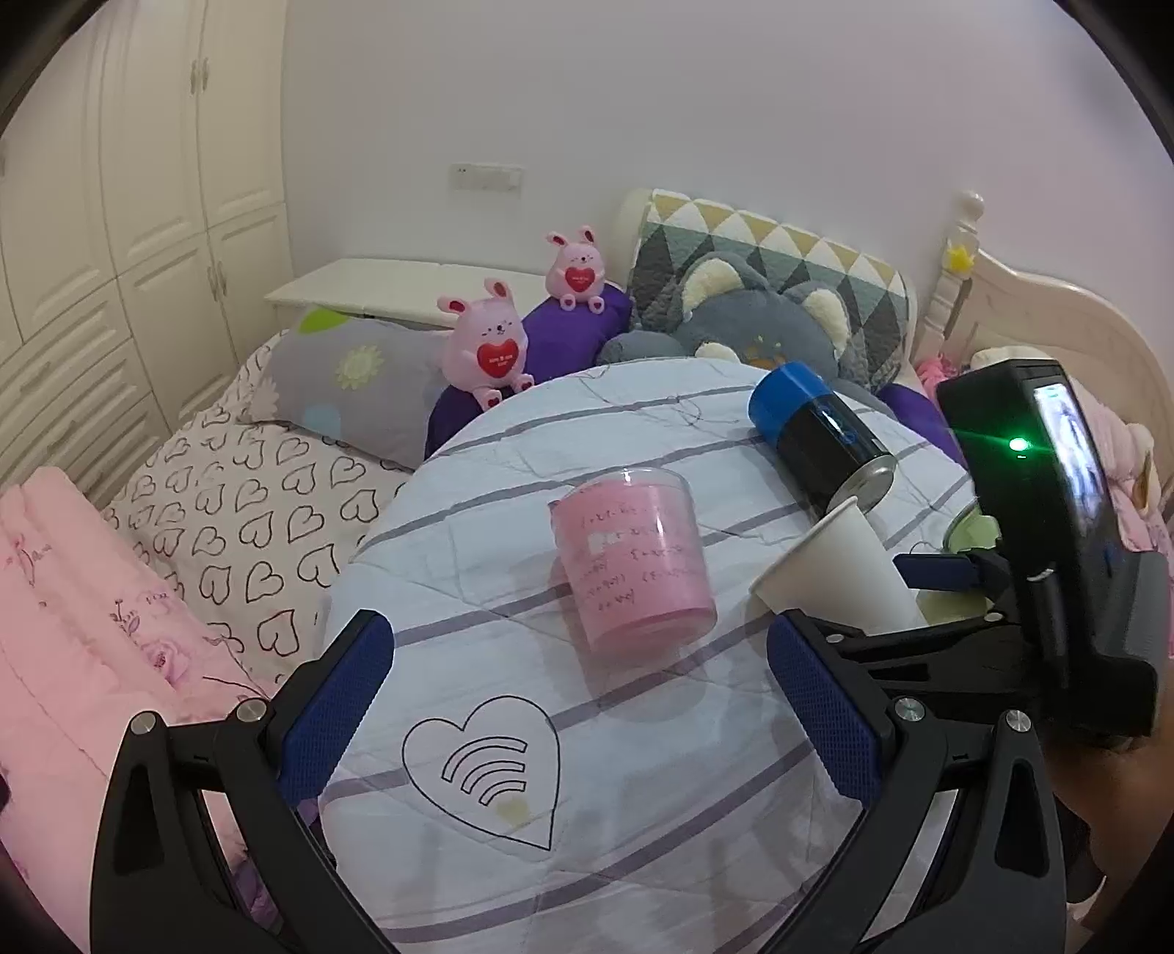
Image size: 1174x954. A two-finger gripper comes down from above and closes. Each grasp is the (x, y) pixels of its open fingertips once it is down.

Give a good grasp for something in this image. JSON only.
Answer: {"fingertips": [[539, 575], [719, 566]]}

